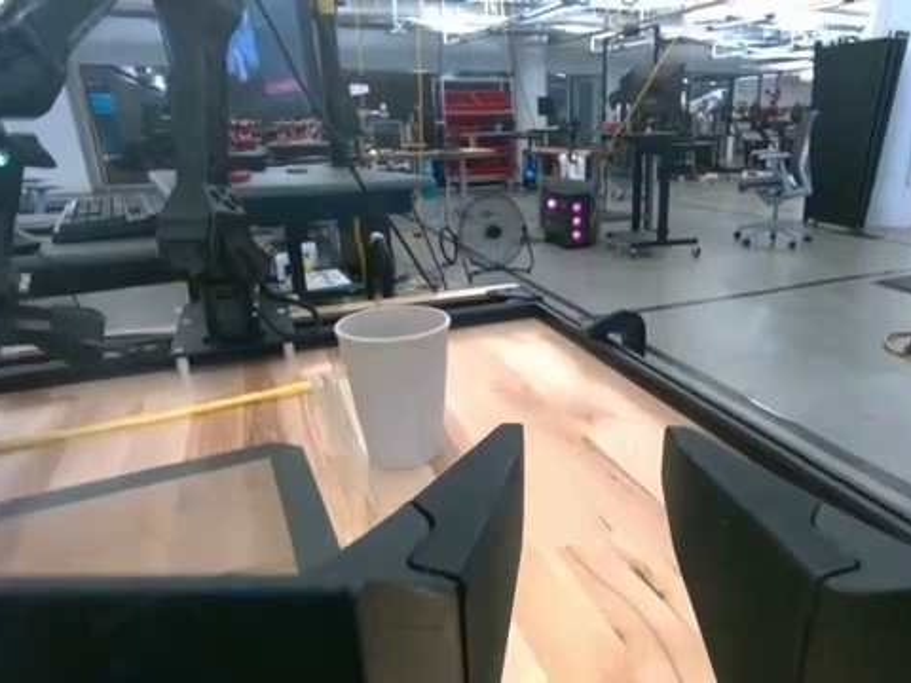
(1) The white cup is how far from the camera, in mm? Leave out the unit.
Solution: 425
(2) How far do I need to slide sideways to line up with the white cup, in mm? Leave out the unit. Use signs: + is right.
Solution: -110
